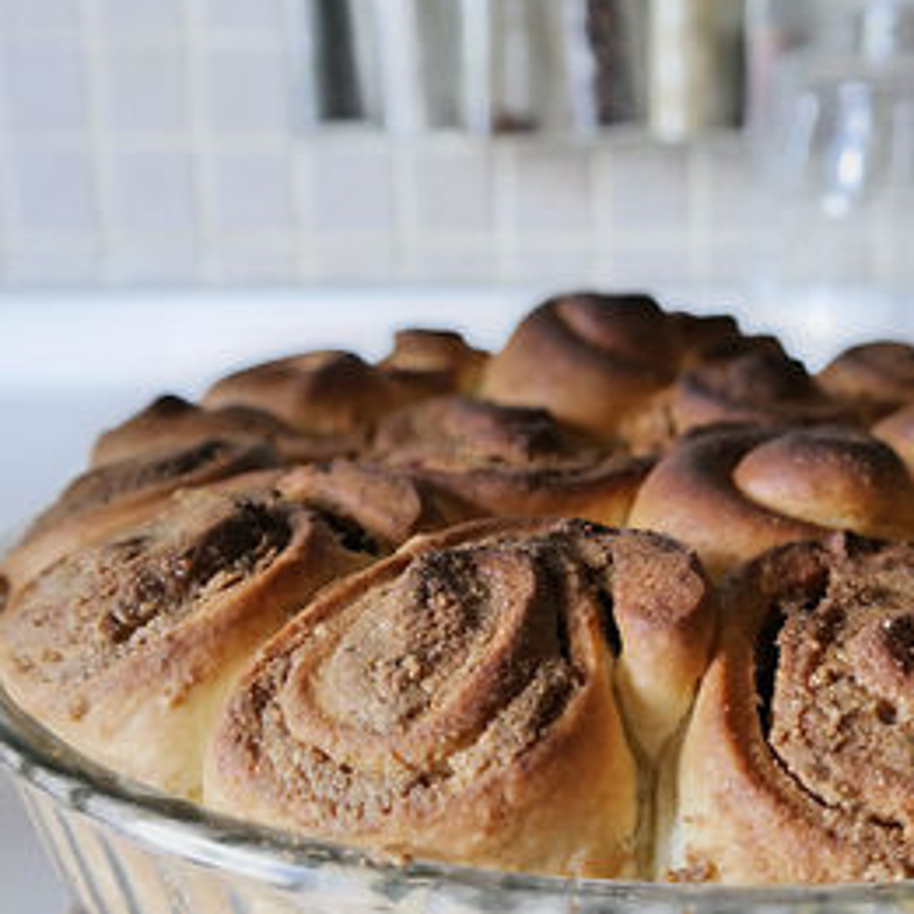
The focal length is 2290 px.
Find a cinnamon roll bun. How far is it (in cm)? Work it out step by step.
Position in the image: (474, 698)
Edge pixels: (208, 779), (712, 628)
Apparent span = sqrt((712 - 208)**2 + (779 - 628)**2) = 526 px
Actual span ~ 8.5 cm
Depth = focal length * actual span / apparent span = 2290 * 8.5 / 526 = 37.0 cm
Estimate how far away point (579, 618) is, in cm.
37.8
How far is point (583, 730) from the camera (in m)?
0.36
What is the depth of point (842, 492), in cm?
41.8
